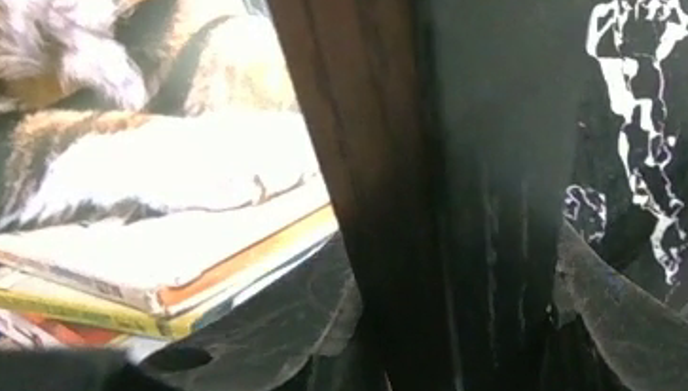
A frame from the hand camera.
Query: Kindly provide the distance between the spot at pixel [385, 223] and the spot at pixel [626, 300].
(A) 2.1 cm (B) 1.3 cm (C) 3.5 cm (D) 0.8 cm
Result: C
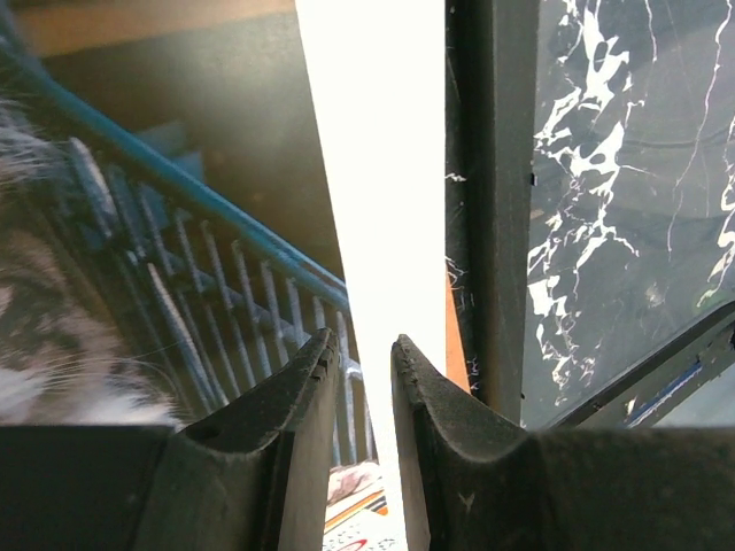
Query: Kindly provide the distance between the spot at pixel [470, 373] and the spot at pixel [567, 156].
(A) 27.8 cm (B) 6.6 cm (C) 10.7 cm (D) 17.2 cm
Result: C
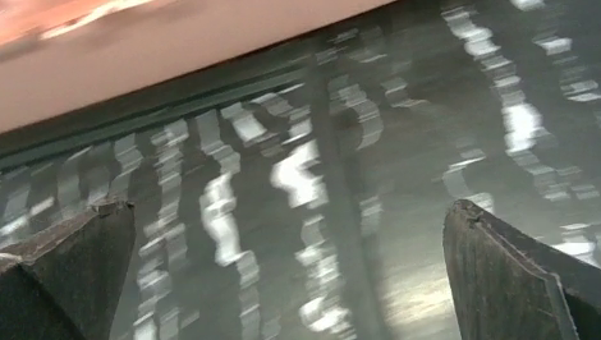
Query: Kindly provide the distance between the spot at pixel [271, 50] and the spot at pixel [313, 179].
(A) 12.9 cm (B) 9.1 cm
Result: B
